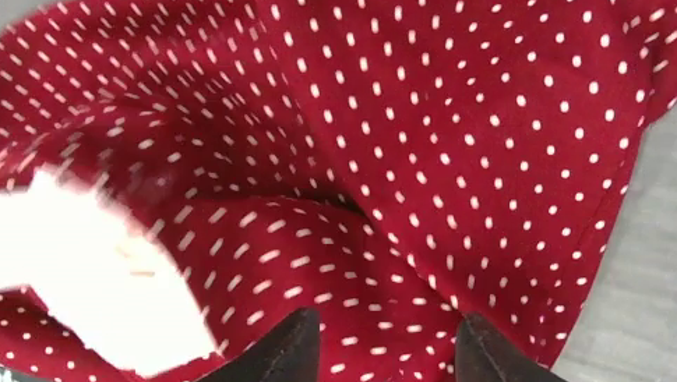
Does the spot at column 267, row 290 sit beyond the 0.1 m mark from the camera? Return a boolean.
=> true
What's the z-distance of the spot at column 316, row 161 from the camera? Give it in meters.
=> 0.286 m
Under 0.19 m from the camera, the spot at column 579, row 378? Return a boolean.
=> false
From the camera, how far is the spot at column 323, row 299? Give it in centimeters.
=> 23.9 cm
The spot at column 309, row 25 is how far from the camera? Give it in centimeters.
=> 27.2 cm
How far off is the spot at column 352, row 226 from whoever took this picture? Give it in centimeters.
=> 26.1 cm
